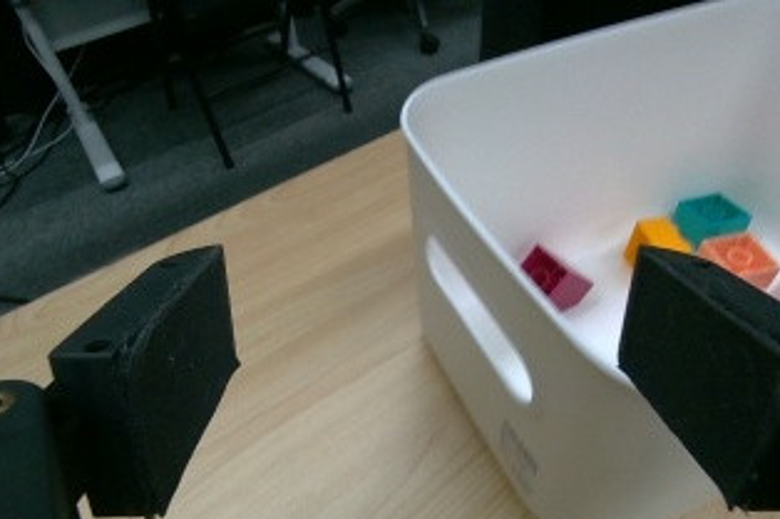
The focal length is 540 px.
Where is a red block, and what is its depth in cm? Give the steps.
Location: (562, 284)
Endpoints: (527, 256), (581, 300)
Apparent size = √((581 - 527)² + (300 - 256)²) = 70 px
True size ≈ 4.1 cm
Depth = focal length · true size / apparent size = 540 · 4.1 / 70 = 31.6 cm
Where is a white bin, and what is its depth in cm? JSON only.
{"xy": [669, 108], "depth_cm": 30.9}
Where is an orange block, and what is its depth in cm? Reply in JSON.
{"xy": [736, 252], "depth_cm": 32.1}
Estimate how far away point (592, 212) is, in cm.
34.2
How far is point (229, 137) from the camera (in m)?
1.697
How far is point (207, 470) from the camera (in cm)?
27.9
